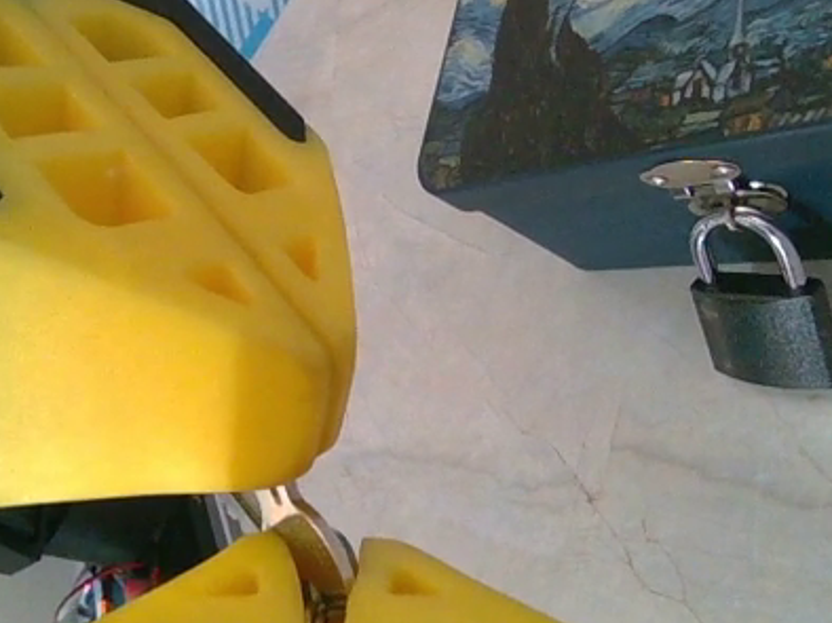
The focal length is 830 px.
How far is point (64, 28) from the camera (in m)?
0.10
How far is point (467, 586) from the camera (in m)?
0.08
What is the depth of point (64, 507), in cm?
40.2
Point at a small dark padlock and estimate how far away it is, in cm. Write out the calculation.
Pixel: (769, 328)
Edge pixels: (699, 321), (825, 285)
Apparent span = sqrt((825 - 699)^2 + (321 - 285)^2) = 131 px
Actual span ≈ 3.2 cm
Depth = focal length * actual span / apparent span = 830 * 3.2 / 131 = 20.3 cm
